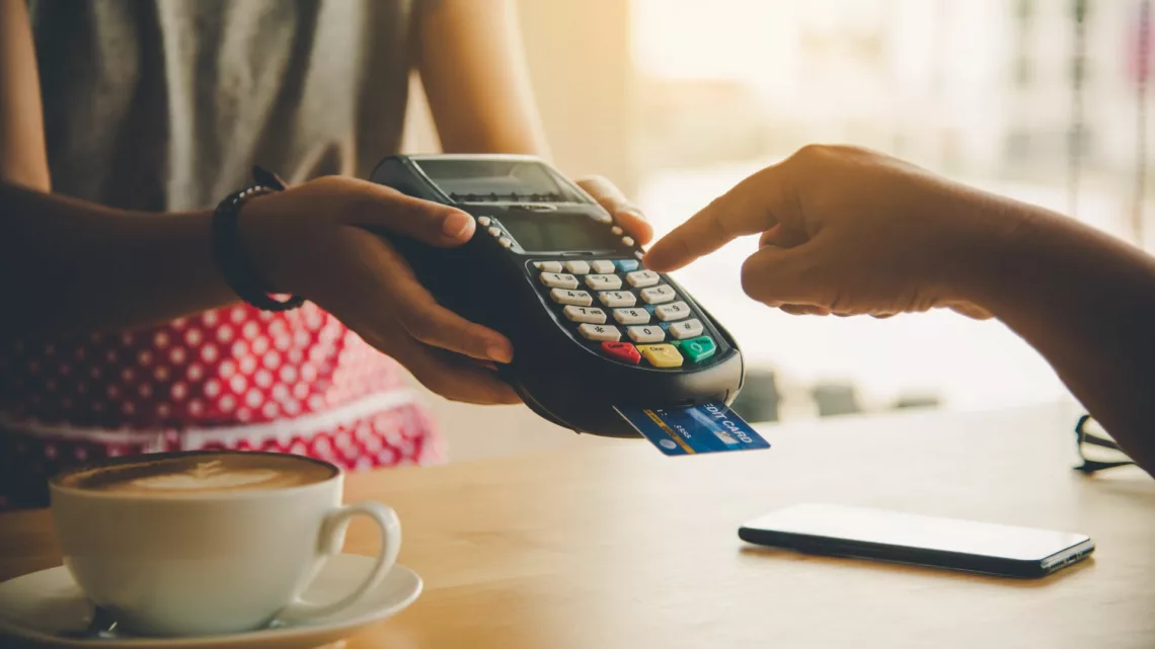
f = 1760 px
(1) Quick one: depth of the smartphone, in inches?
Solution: About 29 inches.
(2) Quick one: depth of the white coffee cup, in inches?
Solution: About 24 inches.
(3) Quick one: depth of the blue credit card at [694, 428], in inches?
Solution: About 27 inches.
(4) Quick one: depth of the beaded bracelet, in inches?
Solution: About 33 inches.
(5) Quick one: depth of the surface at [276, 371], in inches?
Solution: About 40 inches.
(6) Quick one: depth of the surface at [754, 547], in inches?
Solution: About 29 inches.
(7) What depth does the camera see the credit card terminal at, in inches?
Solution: About 29 inches.
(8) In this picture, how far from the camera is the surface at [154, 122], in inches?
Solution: About 42 inches.
